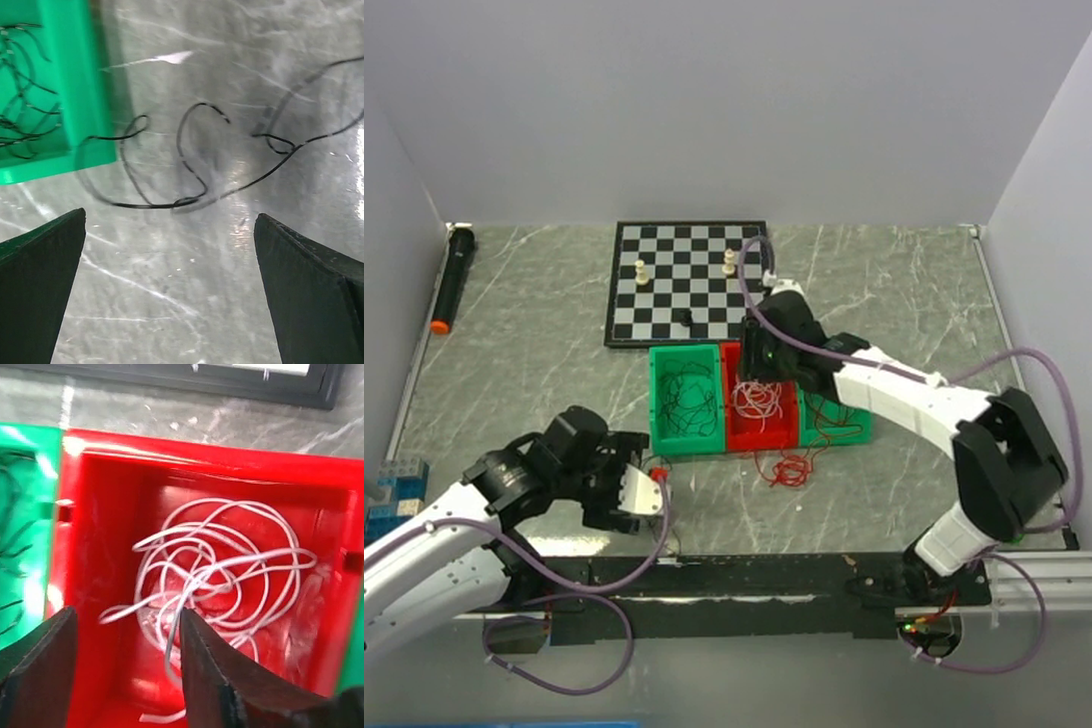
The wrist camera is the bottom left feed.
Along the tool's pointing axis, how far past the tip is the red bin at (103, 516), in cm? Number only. 5.7
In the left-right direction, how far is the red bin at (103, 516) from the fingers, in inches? left 0.5
